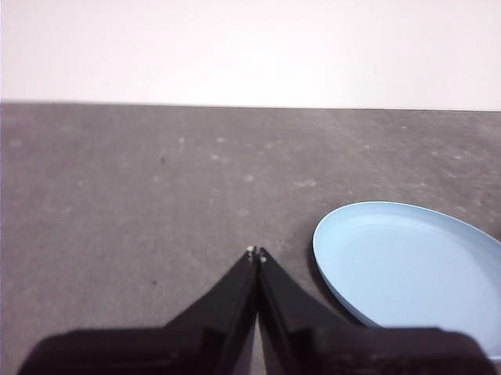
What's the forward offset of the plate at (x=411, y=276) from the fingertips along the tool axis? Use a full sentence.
The plate at (x=411, y=276) lies ahead of the gripper tips, along the gripper axis, by 0.170 meters.
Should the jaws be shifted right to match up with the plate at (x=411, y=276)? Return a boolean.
true
